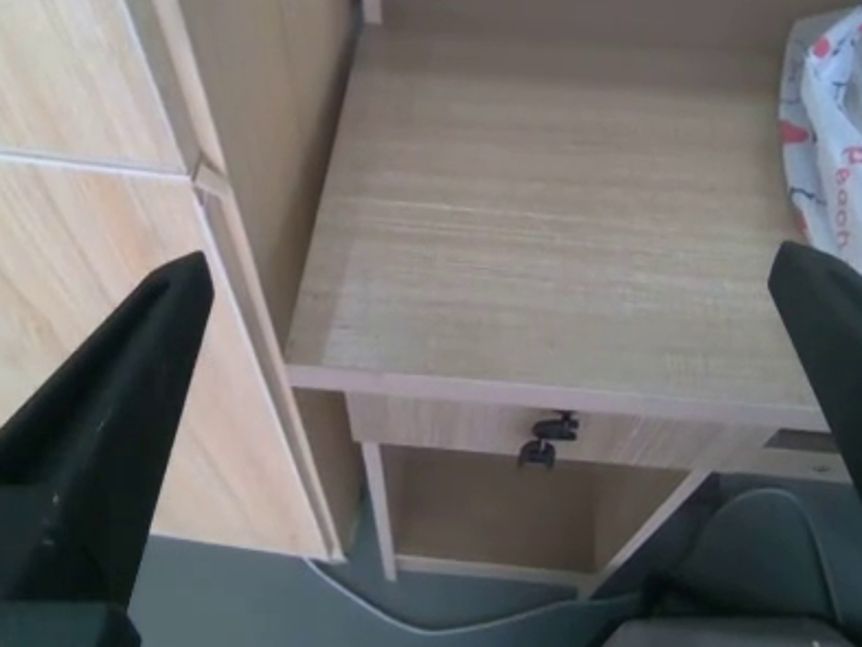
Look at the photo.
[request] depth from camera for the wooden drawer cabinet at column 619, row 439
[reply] 51.3 centimetres.
